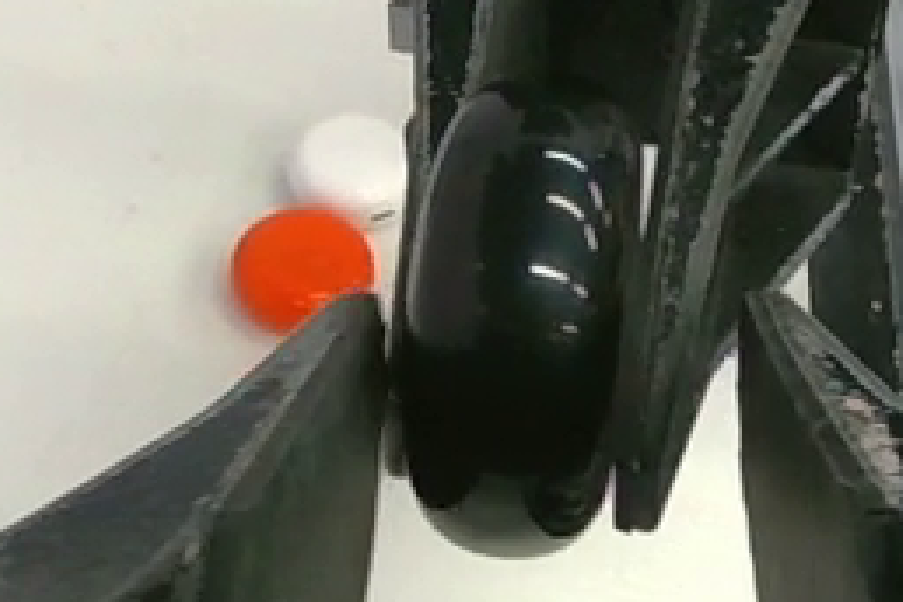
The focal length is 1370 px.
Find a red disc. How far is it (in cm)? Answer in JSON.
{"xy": [302, 253], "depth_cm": 46.8}
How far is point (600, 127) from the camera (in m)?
0.134
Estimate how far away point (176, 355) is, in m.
0.453
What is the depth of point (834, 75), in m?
0.188
